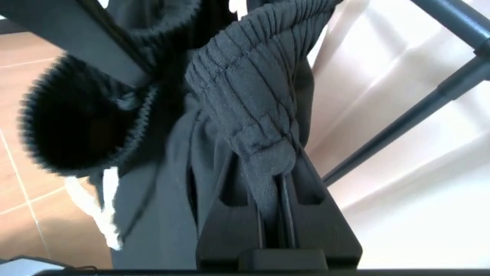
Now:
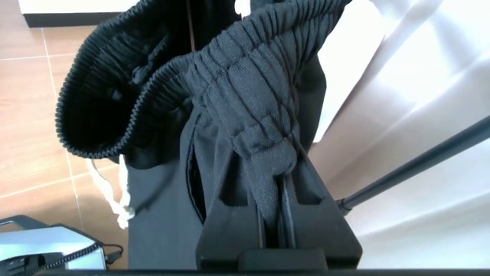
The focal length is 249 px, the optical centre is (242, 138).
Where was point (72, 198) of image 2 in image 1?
[31, 225]
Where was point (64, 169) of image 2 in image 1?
[18, 195]
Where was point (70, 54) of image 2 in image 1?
[6, 67]
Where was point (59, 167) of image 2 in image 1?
[11, 194]
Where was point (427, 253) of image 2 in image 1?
[387, 223]
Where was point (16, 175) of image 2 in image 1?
out of view
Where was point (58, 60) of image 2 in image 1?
out of view
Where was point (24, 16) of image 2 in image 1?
out of view
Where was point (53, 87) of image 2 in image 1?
out of view
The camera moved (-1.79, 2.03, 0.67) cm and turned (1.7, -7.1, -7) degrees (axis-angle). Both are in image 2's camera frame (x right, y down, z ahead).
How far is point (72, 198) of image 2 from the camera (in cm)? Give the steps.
Same point in image 1: (31, 225)
Lens distortion: small
Corrected for the turn = (31, 225) rotated by (-1.7, 7.1, 7) degrees = (69, 202)
Parallax in y = 202 - 198 = 4 px, too small to triangulate
Depth ~ 106.8 cm
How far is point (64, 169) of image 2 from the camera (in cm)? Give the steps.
Same point in image 1: (18, 195)
Lens distortion: small
Corrected for the turn = (18, 195) rotated by (-1.7, 7.1, 7) degrees = (62, 173)
Parallax in y = 173 - 169 = 4 px, too small to triangulate
Depth ~ 112.2 cm
